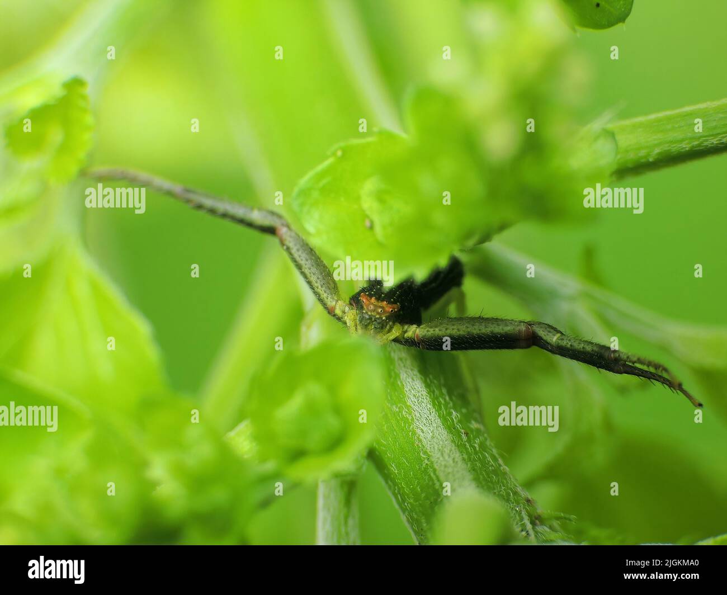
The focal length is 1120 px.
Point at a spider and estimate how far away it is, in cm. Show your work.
Position in the image: (409, 299)
Edge pixels: (86, 172), (697, 404)
Size in pixels = sqrt((697 - 86)^2 + (404 - 172)^2) = 654 px
Physical size: about 1.7 cm
Distance = focal length * physical size / size in pixels = 1120 * 1.7 / 654 = 2.9 cm
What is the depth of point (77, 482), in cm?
2.5
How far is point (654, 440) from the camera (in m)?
0.04
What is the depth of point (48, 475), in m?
0.03
